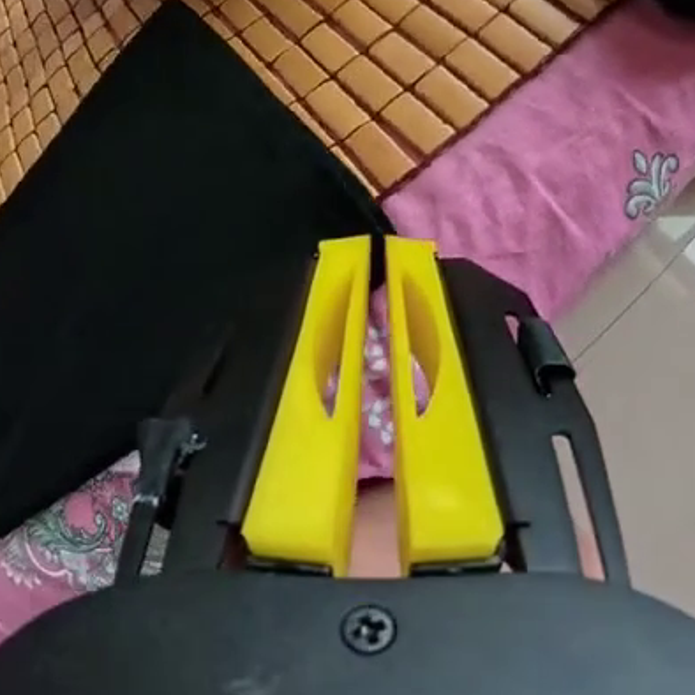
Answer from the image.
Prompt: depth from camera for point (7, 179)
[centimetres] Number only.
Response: 32.1

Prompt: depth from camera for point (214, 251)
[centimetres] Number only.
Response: 25.4

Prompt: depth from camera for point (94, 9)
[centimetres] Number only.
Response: 32.7

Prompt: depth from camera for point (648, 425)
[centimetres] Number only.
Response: 63.8

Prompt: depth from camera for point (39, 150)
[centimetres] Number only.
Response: 31.4

